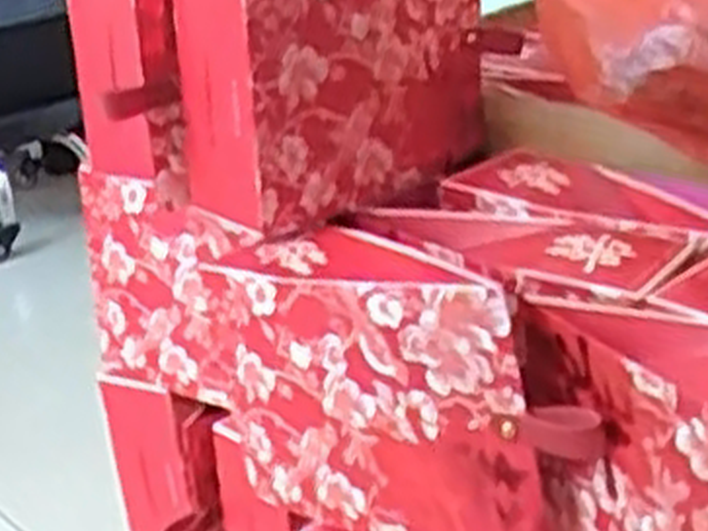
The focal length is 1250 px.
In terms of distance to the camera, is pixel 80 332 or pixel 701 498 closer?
pixel 701 498

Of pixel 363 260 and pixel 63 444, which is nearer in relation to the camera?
pixel 363 260

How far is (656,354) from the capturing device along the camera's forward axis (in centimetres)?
54.5

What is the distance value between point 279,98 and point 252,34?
0.036 meters

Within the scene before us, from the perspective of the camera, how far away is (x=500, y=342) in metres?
0.545

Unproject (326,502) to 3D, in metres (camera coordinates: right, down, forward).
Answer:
(-0.014, 0.122, 0.641)

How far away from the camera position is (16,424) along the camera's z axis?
5.968 ft

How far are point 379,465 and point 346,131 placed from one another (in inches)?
6.82

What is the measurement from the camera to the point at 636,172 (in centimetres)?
68.2

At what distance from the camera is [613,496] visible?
1.783 feet

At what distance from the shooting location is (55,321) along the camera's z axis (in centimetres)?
174.5

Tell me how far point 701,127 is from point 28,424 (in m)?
1.385

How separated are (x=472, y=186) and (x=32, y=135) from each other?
1.330 metres

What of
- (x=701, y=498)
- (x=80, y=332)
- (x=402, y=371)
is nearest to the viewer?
(x=701, y=498)

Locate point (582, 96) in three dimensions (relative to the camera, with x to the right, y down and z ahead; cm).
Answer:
(12.4, -9.2, 68.8)

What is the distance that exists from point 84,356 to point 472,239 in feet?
3.855

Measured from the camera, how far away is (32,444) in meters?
1.801

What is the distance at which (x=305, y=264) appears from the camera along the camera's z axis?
2.083ft

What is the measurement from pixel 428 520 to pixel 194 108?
237 mm

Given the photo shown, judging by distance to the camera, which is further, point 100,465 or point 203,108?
point 100,465

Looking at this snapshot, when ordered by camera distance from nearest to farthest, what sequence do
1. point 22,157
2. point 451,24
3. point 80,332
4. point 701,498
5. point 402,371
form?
point 701,498
point 402,371
point 451,24
point 80,332
point 22,157

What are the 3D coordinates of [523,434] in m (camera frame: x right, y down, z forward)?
(0.074, 0.074, 0.557)

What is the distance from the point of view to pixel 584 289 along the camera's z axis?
22.79 inches
